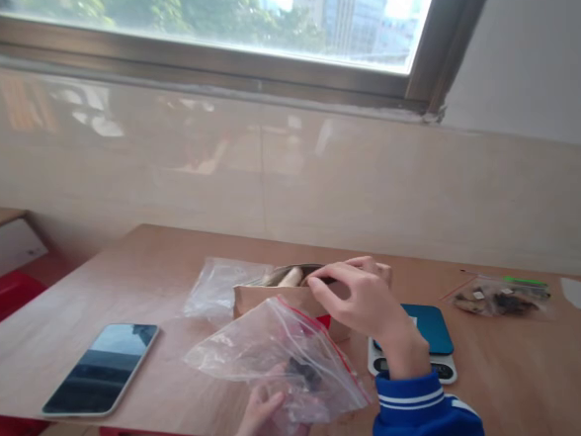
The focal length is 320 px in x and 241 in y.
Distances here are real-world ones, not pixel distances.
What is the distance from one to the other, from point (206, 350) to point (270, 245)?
508 millimetres

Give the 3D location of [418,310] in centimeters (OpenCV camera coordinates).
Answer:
(22.2, 21.3, 49.7)

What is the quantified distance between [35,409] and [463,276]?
0.740m

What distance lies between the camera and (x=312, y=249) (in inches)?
29.53

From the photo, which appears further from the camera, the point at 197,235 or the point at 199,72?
the point at 197,235

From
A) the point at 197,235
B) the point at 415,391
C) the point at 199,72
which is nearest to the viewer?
the point at 415,391

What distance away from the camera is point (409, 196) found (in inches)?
26.12

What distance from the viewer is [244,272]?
545mm

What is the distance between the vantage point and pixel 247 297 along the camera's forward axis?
325mm

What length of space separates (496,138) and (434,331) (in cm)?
47.0

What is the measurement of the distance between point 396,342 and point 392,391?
0.057m

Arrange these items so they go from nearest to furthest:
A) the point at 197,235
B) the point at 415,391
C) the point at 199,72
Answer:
1. the point at 415,391
2. the point at 199,72
3. the point at 197,235

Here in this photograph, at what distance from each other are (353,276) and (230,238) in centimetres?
54.2

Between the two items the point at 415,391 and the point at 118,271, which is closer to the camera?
the point at 415,391

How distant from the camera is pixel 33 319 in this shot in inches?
20.33

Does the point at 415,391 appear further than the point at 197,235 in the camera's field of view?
No

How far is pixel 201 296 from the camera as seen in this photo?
50.9 centimetres

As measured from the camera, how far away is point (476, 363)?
1.370ft

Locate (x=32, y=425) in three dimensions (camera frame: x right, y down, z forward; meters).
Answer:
(-0.659, 0.710, 0.807)

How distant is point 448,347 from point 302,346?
0.318 m

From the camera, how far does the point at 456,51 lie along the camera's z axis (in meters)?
0.504

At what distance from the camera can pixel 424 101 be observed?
549mm

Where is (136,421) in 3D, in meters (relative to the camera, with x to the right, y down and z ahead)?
(-0.185, 0.323, 0.358)
